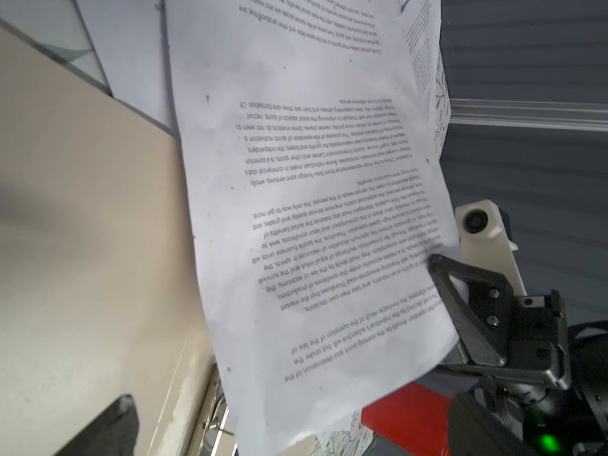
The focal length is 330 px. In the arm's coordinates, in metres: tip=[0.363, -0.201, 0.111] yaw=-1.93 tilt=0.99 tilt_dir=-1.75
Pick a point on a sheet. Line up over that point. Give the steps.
Sheet: at (322, 208)
Going straight down, the gripper lands at: (109, 310)
Gap right in the picture: about 0.118 m
Gap up in the picture: about 0.023 m
Picture right, in the arm's axes = (cos(yaw), sin(yaw)) = (cos(-1.93), sin(-1.93)) = (-0.352, -0.936)
Picture up, in the arm's axes = (-sin(yaw), cos(yaw)) = (0.936, -0.352)
Move = gap right * picture right + gap up * picture up = 0.118 * (-0.352, -0.936) + 0.023 * (0.936, -0.352) = (-0.020, -0.119) m
New position = tip + move = (0.363, -0.201) + (-0.020, -0.119) = (0.343, -0.320) m
Length of the move = sqrt((-0.020)^2 + (-0.119)^2) = 0.121 m
Lined up before moving (within 0.02 m)? 0.121 >= 0.02, so no
